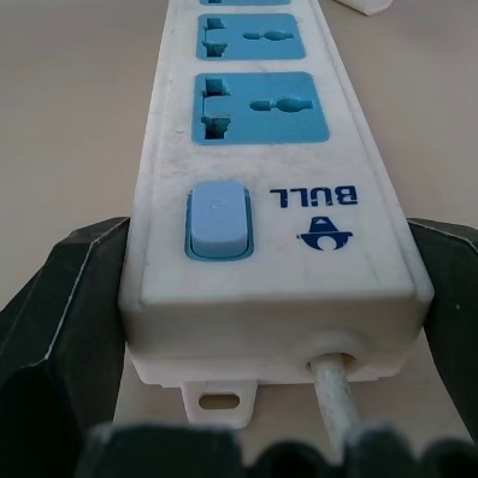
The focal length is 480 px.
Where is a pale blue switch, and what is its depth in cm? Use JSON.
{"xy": [218, 228], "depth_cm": 8.2}
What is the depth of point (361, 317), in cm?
7.9
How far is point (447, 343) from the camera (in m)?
0.077
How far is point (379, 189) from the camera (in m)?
0.094
